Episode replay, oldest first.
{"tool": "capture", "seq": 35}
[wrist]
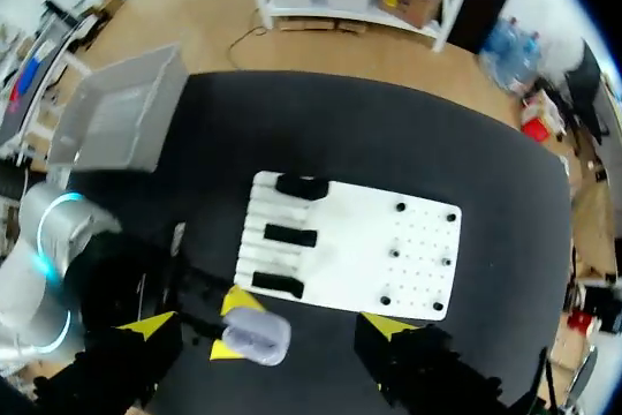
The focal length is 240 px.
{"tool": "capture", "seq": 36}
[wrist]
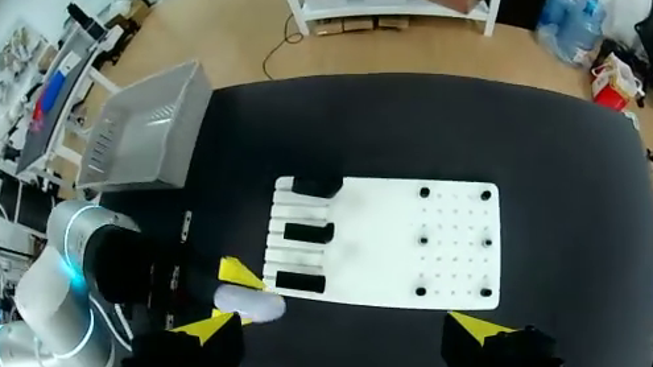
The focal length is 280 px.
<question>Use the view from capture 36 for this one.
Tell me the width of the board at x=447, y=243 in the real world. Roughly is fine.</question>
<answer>0.16m.</answer>
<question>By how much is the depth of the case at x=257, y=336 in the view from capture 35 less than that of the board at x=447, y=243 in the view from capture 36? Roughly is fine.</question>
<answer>0.15m.</answer>
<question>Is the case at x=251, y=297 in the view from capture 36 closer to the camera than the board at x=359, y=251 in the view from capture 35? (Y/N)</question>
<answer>Y.</answer>
